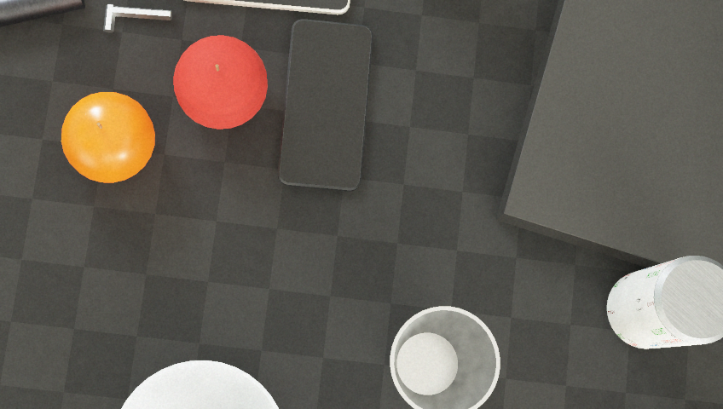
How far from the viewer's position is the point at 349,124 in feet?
2.85

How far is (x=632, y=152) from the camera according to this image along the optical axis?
85.3cm

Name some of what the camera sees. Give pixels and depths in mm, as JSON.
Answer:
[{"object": "phone", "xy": [326, 106], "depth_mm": 869}, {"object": "can", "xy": [669, 304], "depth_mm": 744}]

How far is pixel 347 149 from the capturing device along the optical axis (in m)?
0.86

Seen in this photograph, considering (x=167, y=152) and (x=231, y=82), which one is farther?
(x=167, y=152)

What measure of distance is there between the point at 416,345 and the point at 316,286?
3.82 inches

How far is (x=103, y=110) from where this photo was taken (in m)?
0.80

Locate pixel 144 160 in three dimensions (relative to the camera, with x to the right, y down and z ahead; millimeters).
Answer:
(-176, -36, 818)

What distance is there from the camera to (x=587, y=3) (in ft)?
2.86

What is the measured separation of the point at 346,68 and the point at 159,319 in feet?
0.88

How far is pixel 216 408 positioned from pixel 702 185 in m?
0.45

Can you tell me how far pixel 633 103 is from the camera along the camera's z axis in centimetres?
86.0

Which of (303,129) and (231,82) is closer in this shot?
(231,82)

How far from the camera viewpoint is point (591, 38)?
0.87m

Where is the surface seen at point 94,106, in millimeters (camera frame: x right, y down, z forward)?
(-211, -77, 797)

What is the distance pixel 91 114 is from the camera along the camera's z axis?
794 millimetres

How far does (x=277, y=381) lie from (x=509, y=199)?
244mm
